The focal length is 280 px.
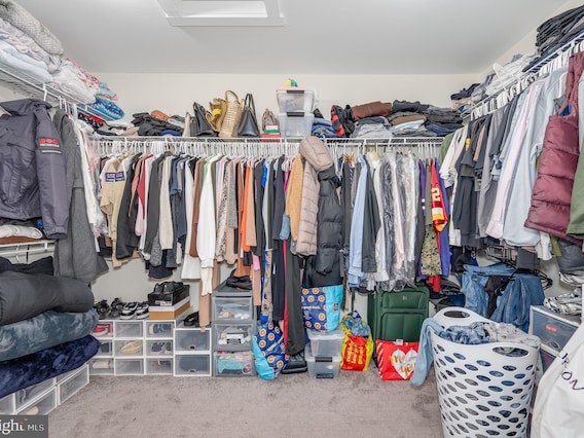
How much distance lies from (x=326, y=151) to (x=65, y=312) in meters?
1.96

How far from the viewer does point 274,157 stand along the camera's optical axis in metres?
2.32

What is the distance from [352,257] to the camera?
78.1 inches

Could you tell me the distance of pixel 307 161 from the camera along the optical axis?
200 centimetres

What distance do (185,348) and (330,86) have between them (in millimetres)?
2721

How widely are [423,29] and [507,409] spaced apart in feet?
8.11

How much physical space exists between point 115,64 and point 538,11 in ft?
11.3

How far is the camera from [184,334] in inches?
91.7

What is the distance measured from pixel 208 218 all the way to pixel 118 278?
4.60 ft

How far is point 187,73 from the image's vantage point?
2807 millimetres

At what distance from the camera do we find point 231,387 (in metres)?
2.11

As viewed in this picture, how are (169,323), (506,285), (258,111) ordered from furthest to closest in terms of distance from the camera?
(258,111)
(169,323)
(506,285)

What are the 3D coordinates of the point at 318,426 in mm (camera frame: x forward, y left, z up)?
(1710, -168, -1287)

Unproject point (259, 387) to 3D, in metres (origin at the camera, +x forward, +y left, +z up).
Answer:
(2.09, 0.24, -1.26)

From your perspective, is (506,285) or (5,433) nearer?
(5,433)

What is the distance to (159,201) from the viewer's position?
6.91 ft

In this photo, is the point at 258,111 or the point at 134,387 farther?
the point at 258,111

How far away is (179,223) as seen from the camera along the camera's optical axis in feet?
6.90

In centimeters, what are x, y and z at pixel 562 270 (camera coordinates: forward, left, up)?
(126, -131, -25)

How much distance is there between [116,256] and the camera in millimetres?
2151

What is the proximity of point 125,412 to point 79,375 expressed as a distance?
0.59 metres

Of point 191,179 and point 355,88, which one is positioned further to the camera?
point 355,88

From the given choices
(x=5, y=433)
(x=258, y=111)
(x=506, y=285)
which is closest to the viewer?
(x=5, y=433)
